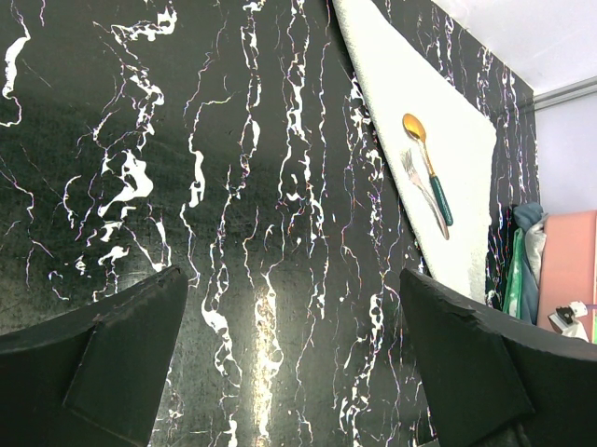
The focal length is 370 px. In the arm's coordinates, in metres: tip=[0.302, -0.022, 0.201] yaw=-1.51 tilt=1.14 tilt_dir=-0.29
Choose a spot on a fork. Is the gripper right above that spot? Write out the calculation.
Fork: pixel (407, 160)
Where the gripper would land: (156, 277)
Error right in the picture ≈ 0.335 m
Error up in the picture ≈ 0.175 m
Picture right, in the arm's axes = (cos(yaw), sin(yaw)) = (cos(-1.51), sin(-1.51)) = (0.061, -0.998)
Picture up, in the arm's axes = (-sin(yaw), cos(yaw)) = (0.998, 0.061)
Move = error right × picture right + error up × picture up = 0.335 × (0.061, -0.998) + 0.175 × (0.998, 0.061) = (0.195, -0.324) m
New position = tip + move = (0.302, -0.022) + (0.195, -0.324) = (0.497, -0.346) m
Length of the move = √(0.195² + (-0.324)²) = 0.378 m
Lined up (within 0.02 m)? 0.378 ≥ 0.02, so no
